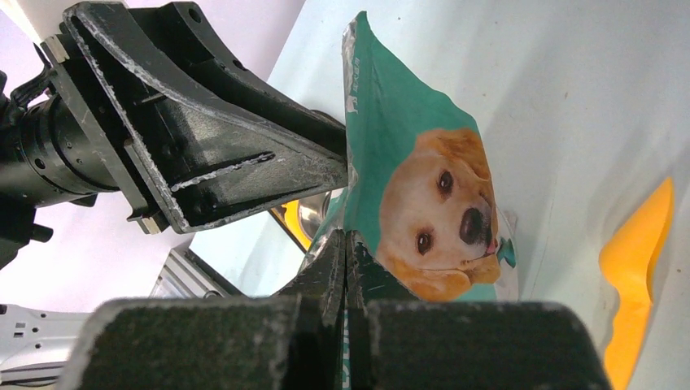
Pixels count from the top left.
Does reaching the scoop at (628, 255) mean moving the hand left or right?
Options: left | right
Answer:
right
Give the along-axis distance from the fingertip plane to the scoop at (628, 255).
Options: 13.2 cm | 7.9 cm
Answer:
7.9 cm
